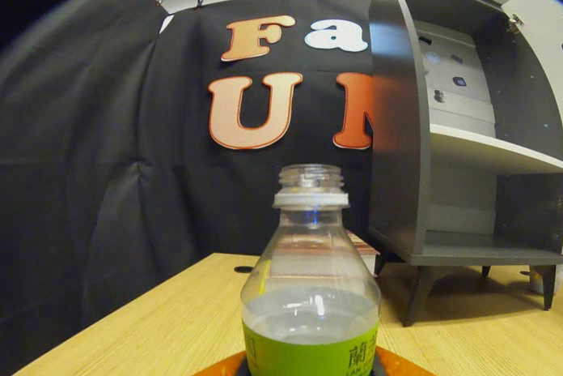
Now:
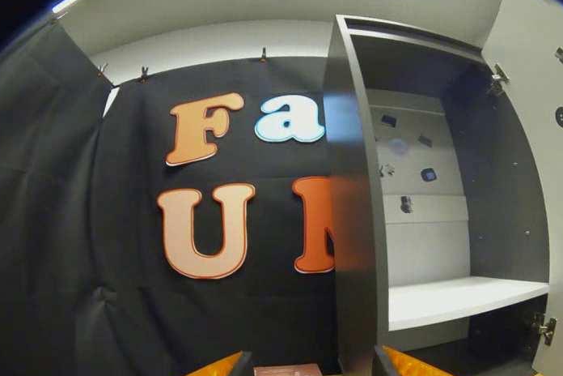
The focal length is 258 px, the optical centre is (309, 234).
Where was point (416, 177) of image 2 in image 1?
[448, 80]
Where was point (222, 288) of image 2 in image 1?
[259, 160]
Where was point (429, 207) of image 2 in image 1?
[459, 103]
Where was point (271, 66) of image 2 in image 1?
[320, 0]
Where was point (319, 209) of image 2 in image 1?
[360, 97]
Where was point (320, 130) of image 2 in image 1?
[364, 44]
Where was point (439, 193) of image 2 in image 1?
[469, 96]
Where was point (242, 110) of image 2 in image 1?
[293, 26]
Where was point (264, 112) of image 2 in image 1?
[313, 28]
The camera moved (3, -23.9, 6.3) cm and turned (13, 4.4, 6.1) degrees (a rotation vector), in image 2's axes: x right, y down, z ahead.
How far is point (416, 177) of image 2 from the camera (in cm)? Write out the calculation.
Same point in image 1: (448, 80)
Lens distortion: too large to triangulate
Depth: about 60.6 cm
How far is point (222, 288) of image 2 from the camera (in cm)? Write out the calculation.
Same point in image 1: (259, 160)
Lens distortion: too large to triangulate
Depth: about 70.8 cm
